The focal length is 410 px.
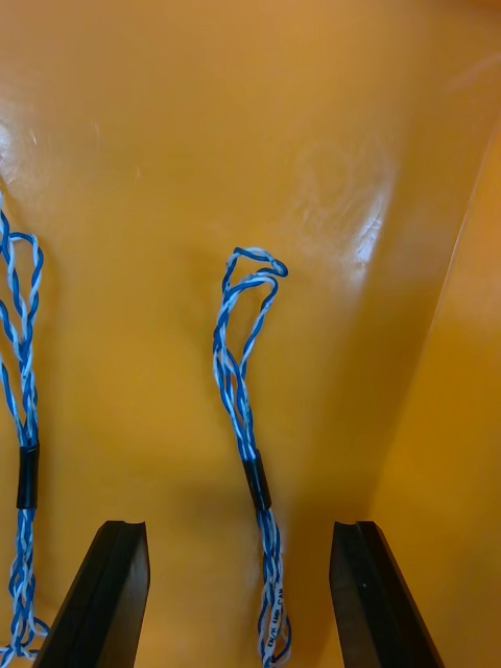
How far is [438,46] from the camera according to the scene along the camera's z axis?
114mm

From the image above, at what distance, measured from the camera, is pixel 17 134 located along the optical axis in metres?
0.103

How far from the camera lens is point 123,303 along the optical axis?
11.5 centimetres

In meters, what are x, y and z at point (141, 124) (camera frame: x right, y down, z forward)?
(-0.026, -0.055, 0.107)

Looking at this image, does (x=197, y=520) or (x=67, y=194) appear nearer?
(x=67, y=194)

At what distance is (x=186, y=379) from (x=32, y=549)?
2.80 inches

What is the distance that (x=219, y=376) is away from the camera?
119mm

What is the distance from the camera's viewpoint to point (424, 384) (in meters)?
0.133

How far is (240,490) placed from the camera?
13.1 cm

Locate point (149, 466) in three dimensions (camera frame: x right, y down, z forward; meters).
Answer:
(-0.028, 0.040, 0.125)

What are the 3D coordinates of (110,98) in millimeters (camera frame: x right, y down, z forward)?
(-34, -61, 105)

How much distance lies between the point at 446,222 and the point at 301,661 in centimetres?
16.1

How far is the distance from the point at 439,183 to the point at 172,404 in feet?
0.338

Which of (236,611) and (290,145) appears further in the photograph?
(236,611)

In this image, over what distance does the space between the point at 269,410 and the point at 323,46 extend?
104 mm

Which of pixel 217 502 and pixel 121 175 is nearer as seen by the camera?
pixel 121 175

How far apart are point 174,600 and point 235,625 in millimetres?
24

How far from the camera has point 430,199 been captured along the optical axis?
0.122 metres

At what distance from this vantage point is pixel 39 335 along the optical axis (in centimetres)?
11.3

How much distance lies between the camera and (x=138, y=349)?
0.387 ft

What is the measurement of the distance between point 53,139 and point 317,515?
0.450ft
